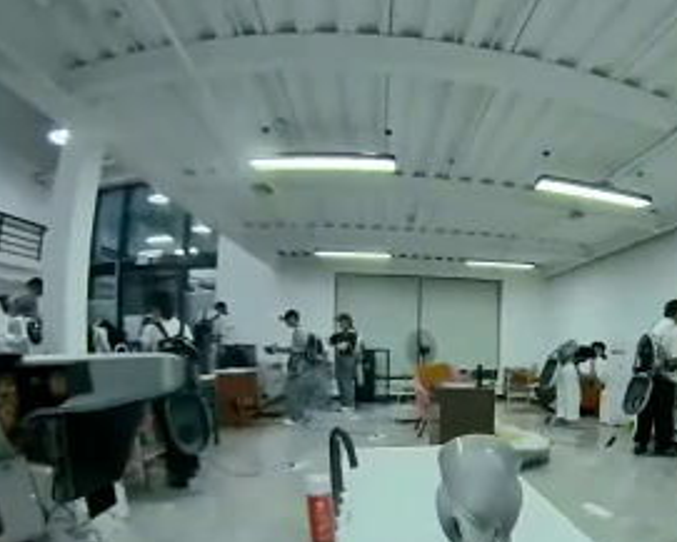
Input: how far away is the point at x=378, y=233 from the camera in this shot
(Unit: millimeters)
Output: 5577 mm
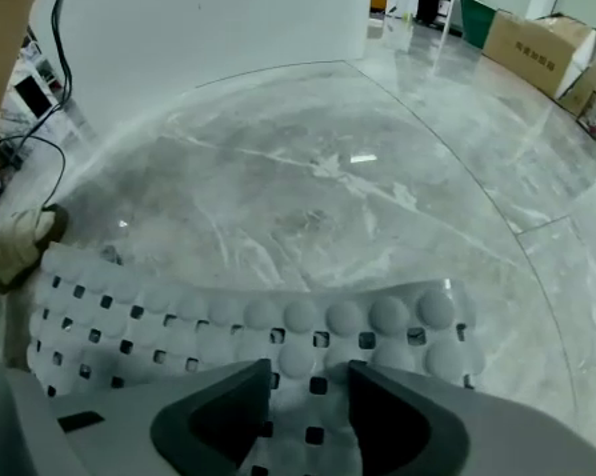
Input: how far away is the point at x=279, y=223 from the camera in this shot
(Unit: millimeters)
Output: 175 mm
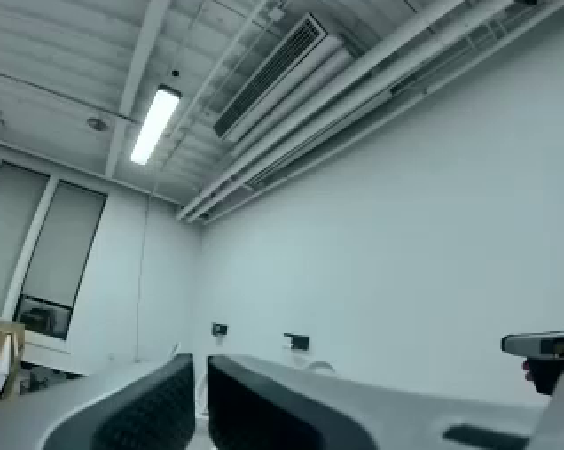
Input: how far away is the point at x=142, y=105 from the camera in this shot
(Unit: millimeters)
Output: 2205 mm
